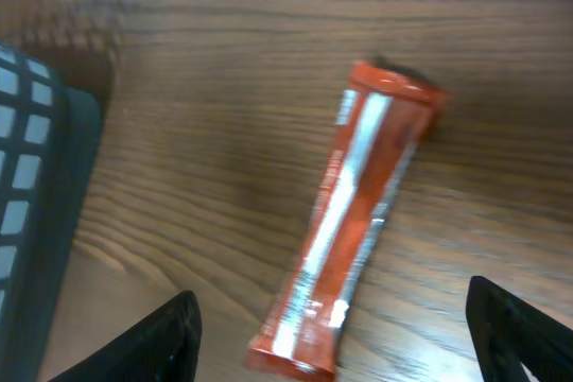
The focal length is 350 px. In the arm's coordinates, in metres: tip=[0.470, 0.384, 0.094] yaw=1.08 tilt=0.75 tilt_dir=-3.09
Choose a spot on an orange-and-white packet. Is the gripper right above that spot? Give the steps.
Orange-and-white packet: pixel (394, 104)
Going straight down, the gripper lands at: (403, 288)
Offset right in the image: about 0.004 m
Offset up in the image: about 0.092 m
Image right, in the arm's axes = (cos(yaw), sin(yaw)) = (cos(1.08), sin(1.08)) = (0.471, 0.882)
Image up, in the arm's axes = (-sin(yaw), cos(yaw)) = (-0.882, 0.471)
Move = offset right * image right + offset up * image up = 0.004 * (0.471, 0.882) + 0.092 * (-0.882, 0.471) = (-0.079, 0.047) m
New position = tip + move = (0.470, 0.384) + (-0.079, 0.047) = (0.391, 0.431) m
Distance to move = sqrt((-0.079)^2 + 0.047^2) = 0.092 m
Lined up (within 0.02 m)? 0.092 >= 0.02, so no
